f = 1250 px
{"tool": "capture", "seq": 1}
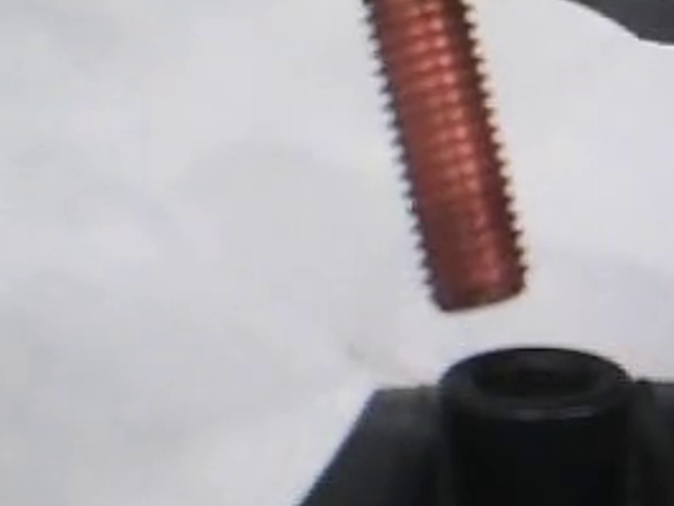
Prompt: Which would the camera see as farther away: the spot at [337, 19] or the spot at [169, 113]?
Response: spot at [337, 19]

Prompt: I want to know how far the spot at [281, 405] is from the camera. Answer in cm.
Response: 44.2

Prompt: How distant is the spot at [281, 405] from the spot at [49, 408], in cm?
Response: 7.3

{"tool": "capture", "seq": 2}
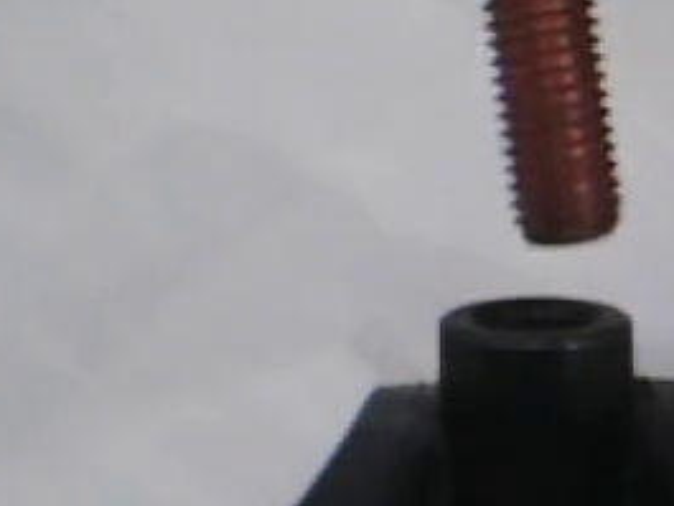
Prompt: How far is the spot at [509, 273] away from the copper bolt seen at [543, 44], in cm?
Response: 45.5

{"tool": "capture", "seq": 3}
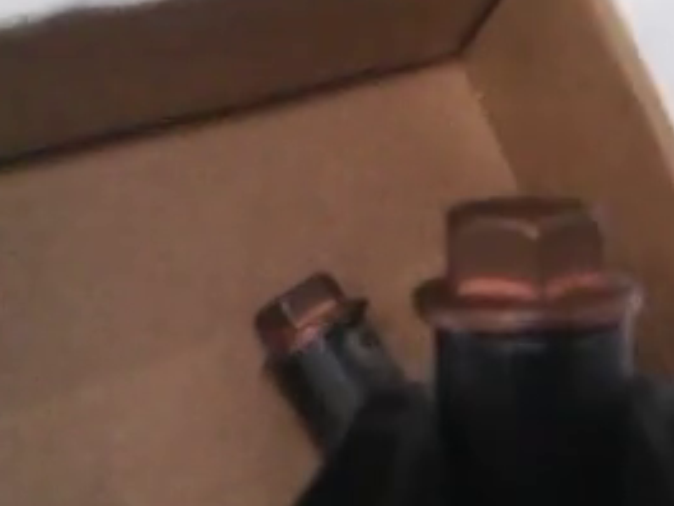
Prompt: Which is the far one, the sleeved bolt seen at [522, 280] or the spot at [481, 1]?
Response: spot at [481, 1]

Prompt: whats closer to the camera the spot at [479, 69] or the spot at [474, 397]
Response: spot at [474, 397]

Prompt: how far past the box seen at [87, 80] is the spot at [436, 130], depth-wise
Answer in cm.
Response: 3.4

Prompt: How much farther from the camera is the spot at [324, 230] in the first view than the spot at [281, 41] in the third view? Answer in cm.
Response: 32.0

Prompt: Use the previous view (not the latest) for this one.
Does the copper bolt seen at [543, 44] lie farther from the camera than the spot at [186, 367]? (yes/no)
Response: no

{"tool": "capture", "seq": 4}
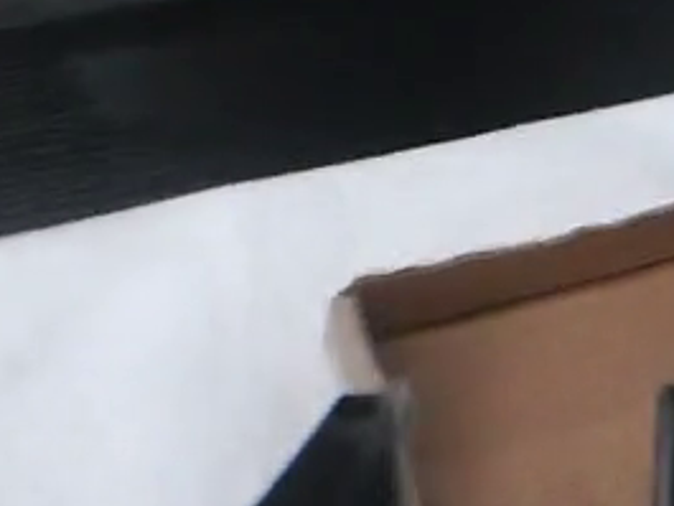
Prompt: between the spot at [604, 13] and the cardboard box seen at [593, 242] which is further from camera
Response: spot at [604, 13]

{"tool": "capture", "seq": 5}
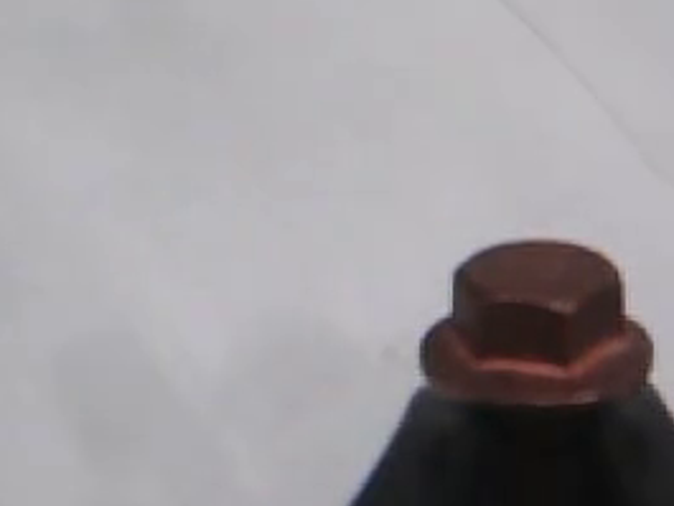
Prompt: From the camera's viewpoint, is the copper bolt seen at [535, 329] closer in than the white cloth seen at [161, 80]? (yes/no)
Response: yes

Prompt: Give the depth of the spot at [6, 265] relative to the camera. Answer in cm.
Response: 46.6

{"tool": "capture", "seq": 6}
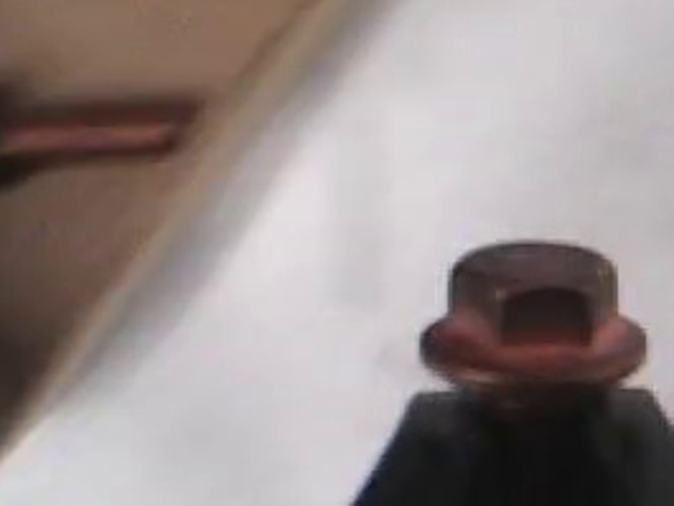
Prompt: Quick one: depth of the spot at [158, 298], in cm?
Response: 24.3

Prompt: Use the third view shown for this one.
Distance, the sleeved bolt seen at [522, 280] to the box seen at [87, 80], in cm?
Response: 9.8

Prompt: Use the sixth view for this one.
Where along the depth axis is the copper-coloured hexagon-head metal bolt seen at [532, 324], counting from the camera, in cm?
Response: 10.3

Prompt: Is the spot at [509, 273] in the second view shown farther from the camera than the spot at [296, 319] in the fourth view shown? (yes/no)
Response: yes

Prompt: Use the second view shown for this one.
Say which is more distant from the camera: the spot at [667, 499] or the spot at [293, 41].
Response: spot at [293, 41]

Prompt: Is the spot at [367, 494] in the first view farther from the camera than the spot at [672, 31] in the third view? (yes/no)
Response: no

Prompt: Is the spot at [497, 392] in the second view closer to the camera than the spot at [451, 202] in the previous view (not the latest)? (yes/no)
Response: yes

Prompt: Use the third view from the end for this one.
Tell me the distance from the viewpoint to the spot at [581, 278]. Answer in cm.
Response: 32.2

